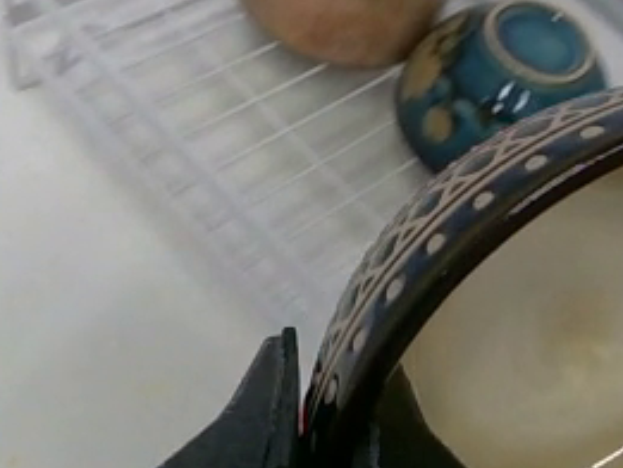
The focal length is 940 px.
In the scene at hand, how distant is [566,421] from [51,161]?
404 millimetres

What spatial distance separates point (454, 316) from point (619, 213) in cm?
3.3

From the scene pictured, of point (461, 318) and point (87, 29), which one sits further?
point (87, 29)

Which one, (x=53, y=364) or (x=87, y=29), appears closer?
(x=53, y=364)

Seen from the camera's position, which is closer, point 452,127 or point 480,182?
point 480,182

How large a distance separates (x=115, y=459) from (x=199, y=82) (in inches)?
9.31

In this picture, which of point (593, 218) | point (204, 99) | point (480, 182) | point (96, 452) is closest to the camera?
point (480, 182)

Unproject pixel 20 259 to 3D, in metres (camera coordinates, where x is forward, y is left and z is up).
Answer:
(0.482, 0.146, -0.013)

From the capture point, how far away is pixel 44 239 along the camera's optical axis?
491mm

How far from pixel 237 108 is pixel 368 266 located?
445 mm

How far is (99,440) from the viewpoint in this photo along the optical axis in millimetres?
438

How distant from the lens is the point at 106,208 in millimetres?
508

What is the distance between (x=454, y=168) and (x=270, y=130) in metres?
0.438

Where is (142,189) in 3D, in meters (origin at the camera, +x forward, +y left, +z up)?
(0.519, 0.092, 0.024)

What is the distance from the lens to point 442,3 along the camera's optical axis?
21.37 inches

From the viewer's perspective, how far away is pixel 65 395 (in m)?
0.447

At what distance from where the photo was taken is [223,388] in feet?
1.521

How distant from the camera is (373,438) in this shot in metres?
0.102

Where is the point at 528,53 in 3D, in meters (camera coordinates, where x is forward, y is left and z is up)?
(0.474, -0.112, 0.092)

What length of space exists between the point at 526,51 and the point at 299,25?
0.417ft

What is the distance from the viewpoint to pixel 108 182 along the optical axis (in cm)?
51.7

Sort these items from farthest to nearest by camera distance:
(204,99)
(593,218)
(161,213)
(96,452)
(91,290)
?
(204,99) → (161,213) → (91,290) → (96,452) → (593,218)

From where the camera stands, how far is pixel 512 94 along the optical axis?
0.466 metres
